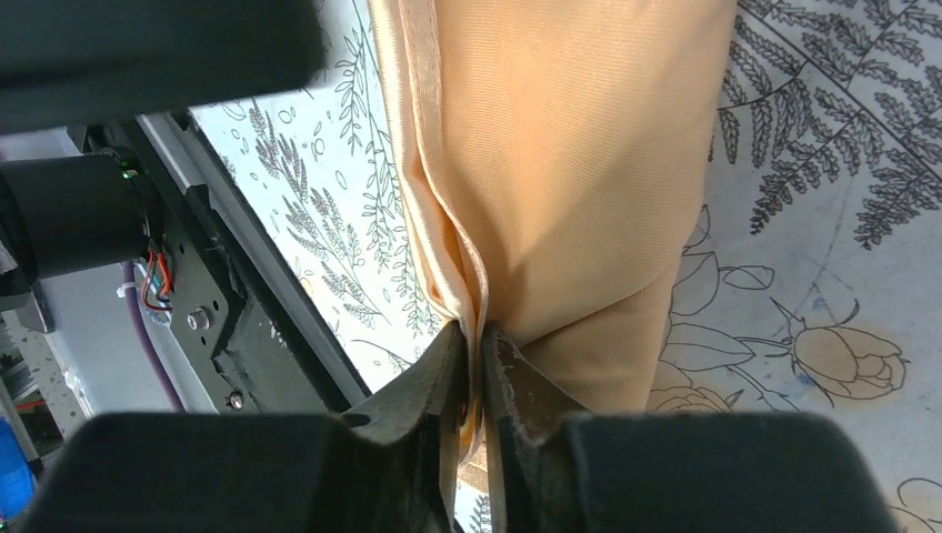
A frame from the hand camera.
Guess how far the napkin at pixel (555, 168) is from the lens. [cm] Return JSON.
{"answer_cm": 11.2}
How far left or right should I steer the arm to line up with the napkin at pixel (555, 168)? [cm] Return JSON. Count right as positive.
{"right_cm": 1.9}
